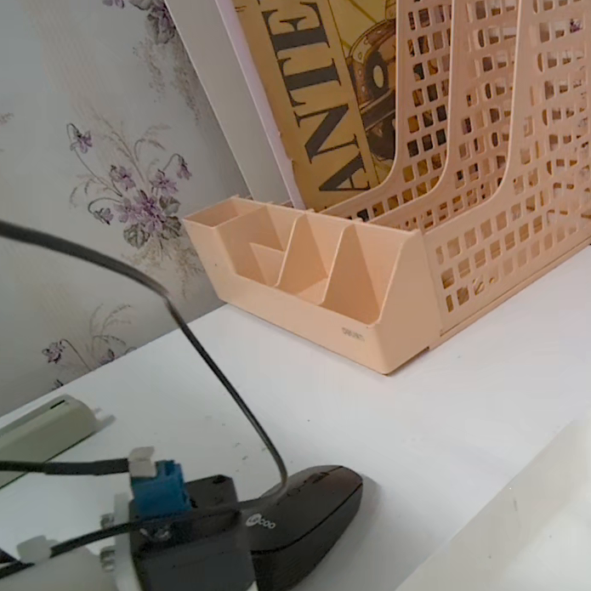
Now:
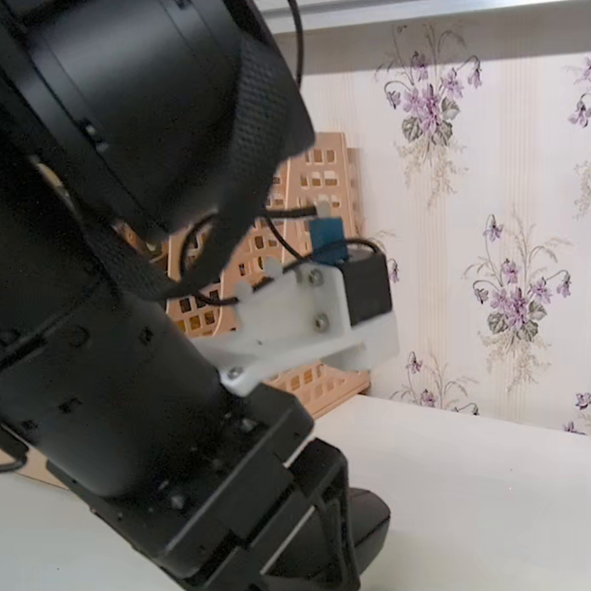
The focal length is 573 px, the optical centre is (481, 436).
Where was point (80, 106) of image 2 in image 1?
moved
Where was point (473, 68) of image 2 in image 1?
out of view
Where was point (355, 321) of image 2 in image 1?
moved
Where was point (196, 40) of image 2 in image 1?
moved
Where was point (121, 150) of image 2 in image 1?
moved
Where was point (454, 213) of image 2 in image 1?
out of view
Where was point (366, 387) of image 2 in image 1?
out of view
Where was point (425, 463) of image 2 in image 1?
out of view
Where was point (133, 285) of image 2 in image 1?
moved
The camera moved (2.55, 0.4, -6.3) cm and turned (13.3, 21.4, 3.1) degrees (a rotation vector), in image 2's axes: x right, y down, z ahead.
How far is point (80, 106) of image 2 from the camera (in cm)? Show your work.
Match in image 1: it moved, so can't triangulate
Depth by eye ≈ 14.2 cm
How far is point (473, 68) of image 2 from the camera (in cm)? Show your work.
Match in image 1: out of view, so can't triangulate
Depth by eye ≈ 57.8 cm
